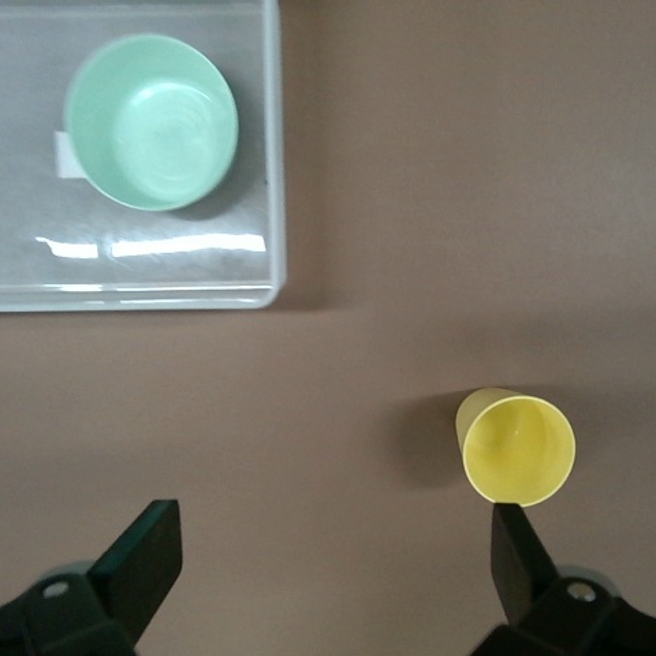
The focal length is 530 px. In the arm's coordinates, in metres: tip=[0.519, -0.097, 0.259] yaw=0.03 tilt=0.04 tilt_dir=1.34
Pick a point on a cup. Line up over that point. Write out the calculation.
Cup: at (515, 436)
Spot straight below the gripper: (354, 392)
Gap right in the image ≈ 0.130 m
Gap up in the image ≈ -0.037 m
Image right, in the arm's axes = (cos(yaw), sin(yaw)) = (cos(0.03), sin(0.03)) = (1.000, 0.030)
Image up, in the arm's axes = (-sin(yaw), cos(yaw)) = (-0.030, 1.000)
Move = gap right · image right + gap up · image up = 0.130 · (1.000, 0.030) + (-0.037) · (-0.030, 1.000) = (0.131, -0.033) m
Target = tip + move = (0.519, -0.097) + (0.131, -0.033) = (0.650, -0.130) m
Length of the move = √(0.131² + (-0.033)²) = 0.135 m
Lined up already (within 0.02 m)? 0.135 ≥ 0.02, so no
